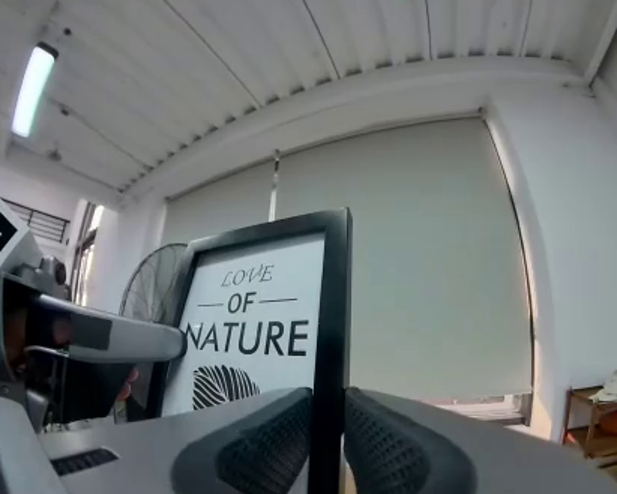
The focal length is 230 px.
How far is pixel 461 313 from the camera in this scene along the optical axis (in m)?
1.266

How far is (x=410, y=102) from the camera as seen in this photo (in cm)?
171.4

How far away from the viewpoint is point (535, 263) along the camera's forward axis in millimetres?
1062

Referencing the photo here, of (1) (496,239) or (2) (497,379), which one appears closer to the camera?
(2) (497,379)

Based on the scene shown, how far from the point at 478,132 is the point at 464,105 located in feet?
0.930

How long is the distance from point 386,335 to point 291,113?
6.809 ft

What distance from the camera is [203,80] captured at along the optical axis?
1869 mm

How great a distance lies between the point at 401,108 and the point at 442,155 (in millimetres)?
563

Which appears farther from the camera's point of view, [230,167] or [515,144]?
[230,167]

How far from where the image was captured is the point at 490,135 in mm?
1487

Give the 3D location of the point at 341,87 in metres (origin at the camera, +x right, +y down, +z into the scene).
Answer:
(0.273, -1.432, 1.828)

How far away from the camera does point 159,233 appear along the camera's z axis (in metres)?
3.026

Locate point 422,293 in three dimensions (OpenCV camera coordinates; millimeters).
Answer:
(780, 309, 1414)

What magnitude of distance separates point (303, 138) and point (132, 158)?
2.535 meters

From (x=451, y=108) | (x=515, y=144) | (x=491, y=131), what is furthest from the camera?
(x=451, y=108)

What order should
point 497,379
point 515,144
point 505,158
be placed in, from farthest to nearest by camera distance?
point 505,158 → point 515,144 → point 497,379

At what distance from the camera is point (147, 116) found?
7.136 ft

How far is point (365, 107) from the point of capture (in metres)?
1.840

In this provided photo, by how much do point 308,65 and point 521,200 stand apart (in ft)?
6.638

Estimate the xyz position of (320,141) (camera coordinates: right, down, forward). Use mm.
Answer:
(109, -1040, 2162)

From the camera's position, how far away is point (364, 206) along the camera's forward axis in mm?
1783

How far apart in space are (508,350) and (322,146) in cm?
228.6

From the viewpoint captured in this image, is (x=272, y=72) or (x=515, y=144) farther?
(x=272, y=72)
